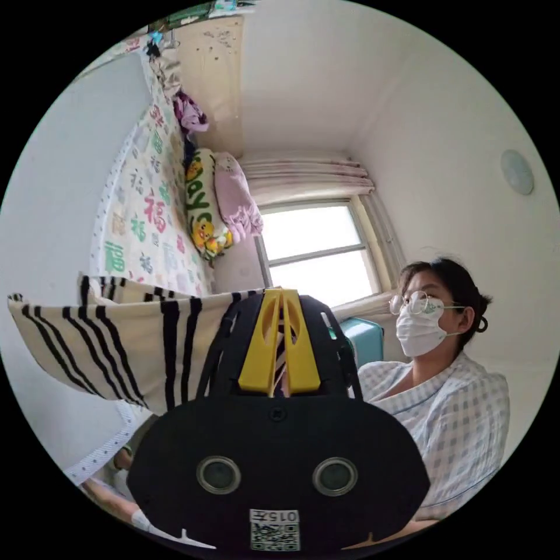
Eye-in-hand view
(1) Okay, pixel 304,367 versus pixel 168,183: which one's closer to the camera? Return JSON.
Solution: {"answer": "pixel 304,367"}
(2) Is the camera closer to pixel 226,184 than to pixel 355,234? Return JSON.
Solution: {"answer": true}
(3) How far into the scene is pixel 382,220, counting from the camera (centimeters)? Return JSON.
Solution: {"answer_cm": 185.2}
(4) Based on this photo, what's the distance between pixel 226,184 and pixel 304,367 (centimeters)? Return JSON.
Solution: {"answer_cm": 120.5}
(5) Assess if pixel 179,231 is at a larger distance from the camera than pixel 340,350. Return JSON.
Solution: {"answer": true}
